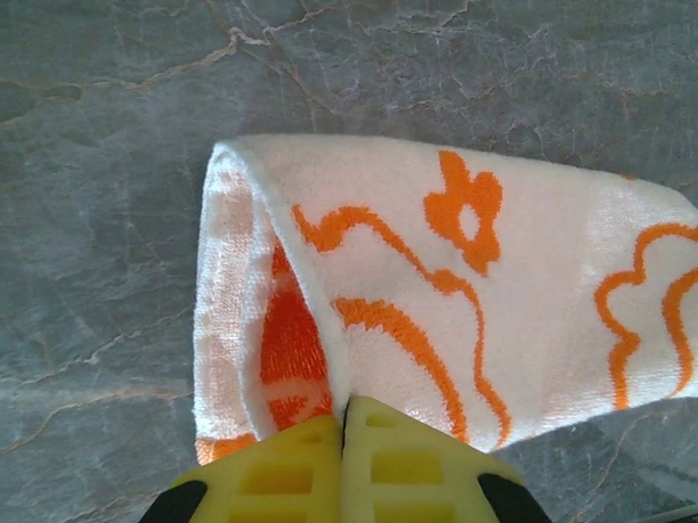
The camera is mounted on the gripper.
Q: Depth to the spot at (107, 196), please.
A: Roughly 5.7 inches.
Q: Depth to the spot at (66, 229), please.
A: Roughly 5.5 inches.
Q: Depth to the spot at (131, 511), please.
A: Roughly 6.4 inches.
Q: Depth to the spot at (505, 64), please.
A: Roughly 8.3 inches.
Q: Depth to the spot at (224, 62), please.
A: Roughly 6.1 inches.
